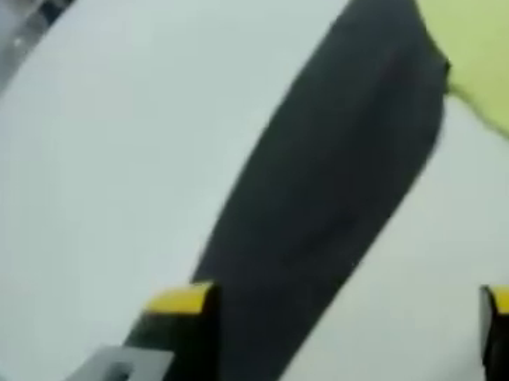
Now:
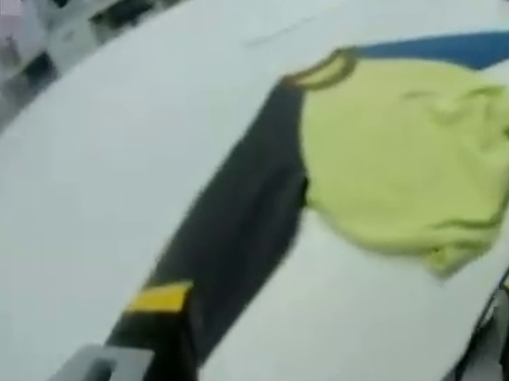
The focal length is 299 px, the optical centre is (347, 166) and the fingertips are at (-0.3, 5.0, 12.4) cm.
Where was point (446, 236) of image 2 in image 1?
out of view
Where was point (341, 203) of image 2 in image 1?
[488, 93]
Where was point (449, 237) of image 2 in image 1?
out of view
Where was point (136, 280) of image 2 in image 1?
[212, 209]
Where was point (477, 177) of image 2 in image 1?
out of view
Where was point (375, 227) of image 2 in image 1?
out of view
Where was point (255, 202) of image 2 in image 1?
[378, 87]
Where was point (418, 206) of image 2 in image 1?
out of view
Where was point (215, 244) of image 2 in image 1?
[332, 140]
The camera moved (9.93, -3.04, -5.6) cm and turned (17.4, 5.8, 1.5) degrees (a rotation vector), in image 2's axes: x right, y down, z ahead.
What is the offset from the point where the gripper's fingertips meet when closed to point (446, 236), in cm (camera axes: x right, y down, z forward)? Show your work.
Match in image 1: out of view, so can't triangulate
Depth by eye: about 26.1 cm
Right of the camera: about 9.2 cm
Down from the camera: about 6.5 cm
Offset = (right, down, depth) - fingertips = (9.2, 6.5, 26.1) - (-0.3, 5.0, 12.4) = (9.5, 1.5, 13.7) cm
If I closed now, would that point be between the fingertips? no
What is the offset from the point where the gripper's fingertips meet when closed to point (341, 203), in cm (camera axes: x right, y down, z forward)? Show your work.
Match in image 1: (488, 93)
Lens distortion: too large to triangulate
Depth by eye: about 29.5 cm
Right of the camera = (x - centre x) * depth / focal length = (341 - 347) * 29.5 / 299 = -0.6 cm
Down from the camera = (y - centre y) * depth / focal length = (203 - 166) * 29.5 / 299 = 3.7 cm
Offset = (right, down, depth) - fingertips = (-0.6, 3.7, 29.5) - (-0.3, 5.0, 12.4) = (-0.3, -1.3, 17.1) cm
If I closed now, would that point be between the fingertips? no
